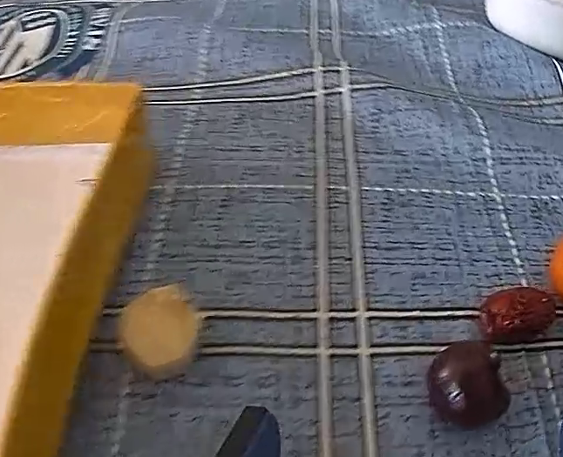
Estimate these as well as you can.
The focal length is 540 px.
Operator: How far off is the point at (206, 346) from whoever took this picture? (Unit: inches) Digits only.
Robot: 8
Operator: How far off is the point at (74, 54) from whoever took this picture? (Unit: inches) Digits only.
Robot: 14
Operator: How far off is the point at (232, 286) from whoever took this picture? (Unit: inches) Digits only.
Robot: 8
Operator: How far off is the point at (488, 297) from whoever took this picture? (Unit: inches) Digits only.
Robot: 7
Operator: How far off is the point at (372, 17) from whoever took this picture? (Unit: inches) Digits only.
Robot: 14
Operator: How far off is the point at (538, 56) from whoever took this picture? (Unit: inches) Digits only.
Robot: 12
